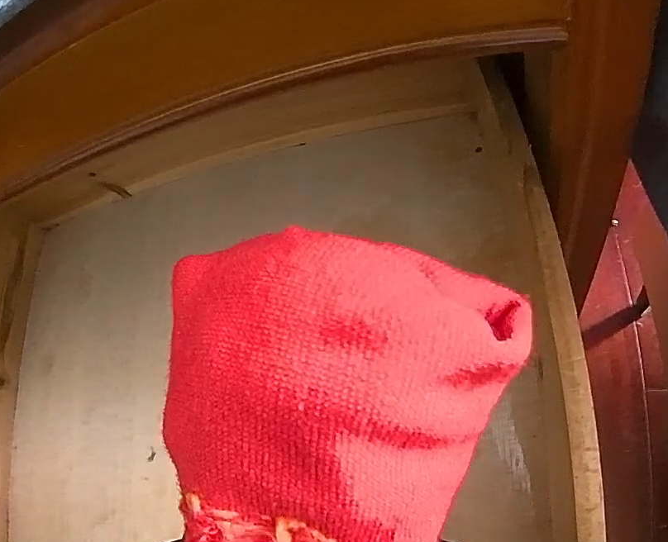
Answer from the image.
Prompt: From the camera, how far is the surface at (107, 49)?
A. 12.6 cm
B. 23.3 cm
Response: A

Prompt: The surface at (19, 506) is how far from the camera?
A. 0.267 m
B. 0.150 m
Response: A

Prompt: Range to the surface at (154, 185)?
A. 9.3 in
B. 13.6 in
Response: B

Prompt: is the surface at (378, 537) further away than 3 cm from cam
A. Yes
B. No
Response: A

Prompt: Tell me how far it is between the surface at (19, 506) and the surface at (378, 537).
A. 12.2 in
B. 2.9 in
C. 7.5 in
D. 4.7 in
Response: A

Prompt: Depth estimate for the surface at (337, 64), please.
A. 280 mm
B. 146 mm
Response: B

